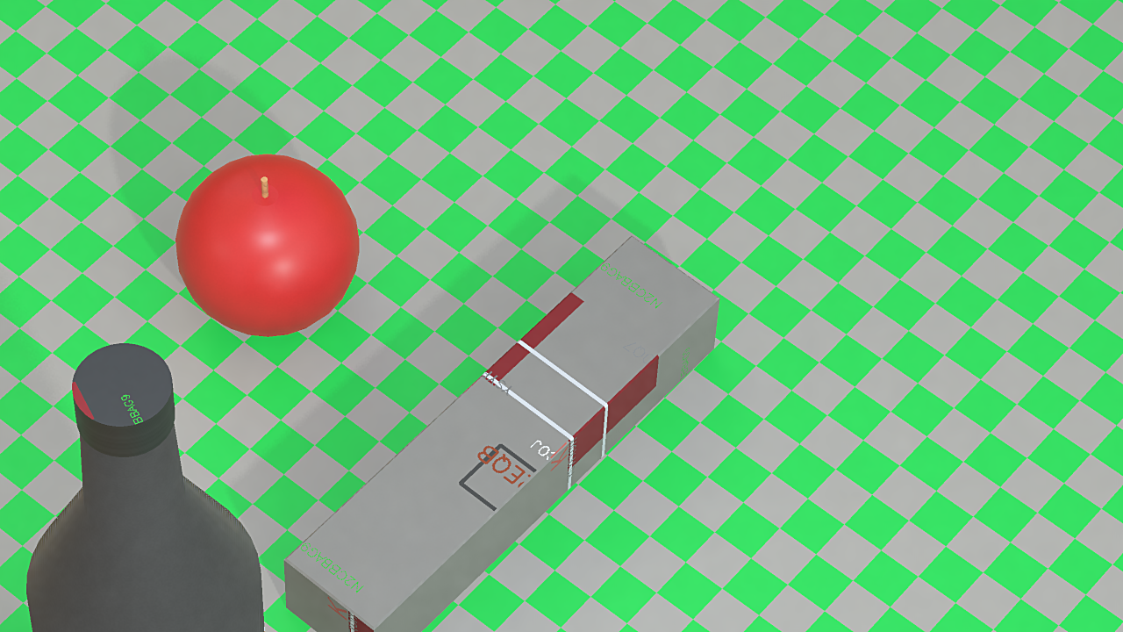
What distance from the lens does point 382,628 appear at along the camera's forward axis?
1.411 meters

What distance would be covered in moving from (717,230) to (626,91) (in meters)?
0.079

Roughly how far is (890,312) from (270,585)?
27.7 cm

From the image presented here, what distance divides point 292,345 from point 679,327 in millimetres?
156

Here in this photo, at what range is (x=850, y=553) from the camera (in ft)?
4.832

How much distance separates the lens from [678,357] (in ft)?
4.911

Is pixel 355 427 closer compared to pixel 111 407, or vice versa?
pixel 111 407

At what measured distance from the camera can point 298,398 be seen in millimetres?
1505

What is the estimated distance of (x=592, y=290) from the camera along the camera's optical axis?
4.902 feet

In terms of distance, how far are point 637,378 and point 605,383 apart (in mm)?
13

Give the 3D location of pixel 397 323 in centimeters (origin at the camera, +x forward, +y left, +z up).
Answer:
(152.7, 6.5, -0.3)

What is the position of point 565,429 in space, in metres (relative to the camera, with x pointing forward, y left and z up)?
(1.457, -0.002, -0.043)

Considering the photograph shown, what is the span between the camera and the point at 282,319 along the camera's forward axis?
1.486 meters

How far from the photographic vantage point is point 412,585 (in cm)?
141.6

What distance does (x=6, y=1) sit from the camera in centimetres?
161.4

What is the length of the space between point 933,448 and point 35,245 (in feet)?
1.213

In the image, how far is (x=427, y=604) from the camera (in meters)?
1.434

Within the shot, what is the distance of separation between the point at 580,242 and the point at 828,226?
10.2 centimetres

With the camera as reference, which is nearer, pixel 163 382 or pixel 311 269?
pixel 163 382

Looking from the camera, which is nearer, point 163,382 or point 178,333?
point 163,382

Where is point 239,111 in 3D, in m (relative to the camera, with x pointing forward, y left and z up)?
(1.585, 0.134, 0.085)
